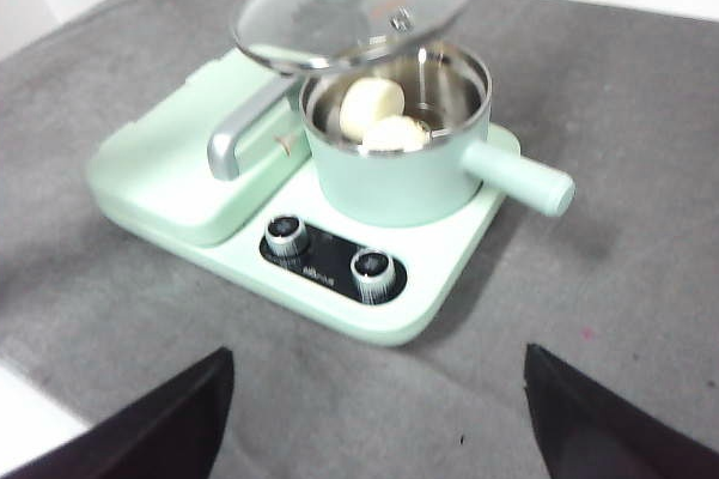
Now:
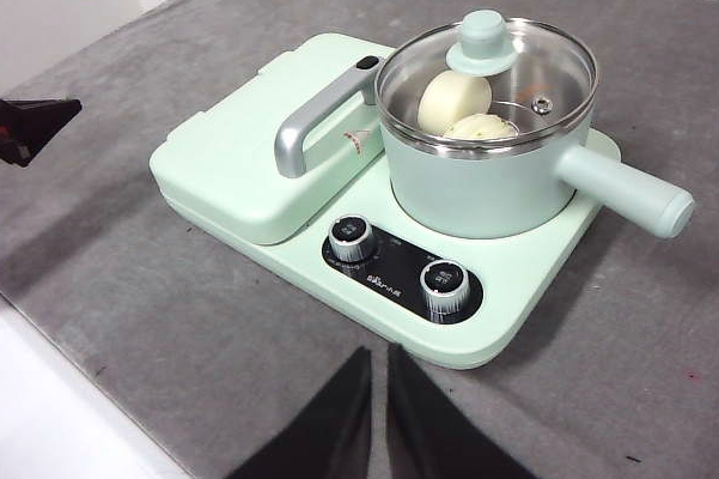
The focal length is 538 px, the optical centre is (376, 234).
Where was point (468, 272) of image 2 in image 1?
[392, 258]
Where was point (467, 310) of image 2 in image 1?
[393, 292]
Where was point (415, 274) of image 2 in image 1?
[346, 264]
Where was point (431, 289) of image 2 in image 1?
[361, 276]
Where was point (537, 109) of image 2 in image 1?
[444, 109]
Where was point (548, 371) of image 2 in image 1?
[468, 341]
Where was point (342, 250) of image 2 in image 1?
[279, 247]
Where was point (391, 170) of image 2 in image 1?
[319, 171]
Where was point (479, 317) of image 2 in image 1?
[404, 298]
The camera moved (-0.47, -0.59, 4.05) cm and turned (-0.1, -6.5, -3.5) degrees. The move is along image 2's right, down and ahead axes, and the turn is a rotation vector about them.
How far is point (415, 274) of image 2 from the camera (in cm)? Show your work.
In image 1: (346, 264)
Lens distortion: small
Corrected for the turn = (346, 264) rotated by (0.1, 6.5, 3.5) degrees = (405, 263)
Parallax in y = 263 - 274 = -11 px
Pixels from centre = 263 - 234 = 29 px
Depth = (focal length × move down - pixels from centre × move ahead) / parallax = (538 × (-0.59) - 29 × 4.05) / (-11) = (-317.42 - 117.45) / (-11) = -434.87 / (-11) = 39.5 cm
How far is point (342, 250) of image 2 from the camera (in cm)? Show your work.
In image 1: (279, 247)
Lens distortion: small
Corrected for the turn = (279, 247) rotated by (0.1, 6.5, 3.5) degrees = (340, 242)
Parallax in y = 242 - 250 = -8 px, too small to triangulate
Depth ≈ 39.7 cm
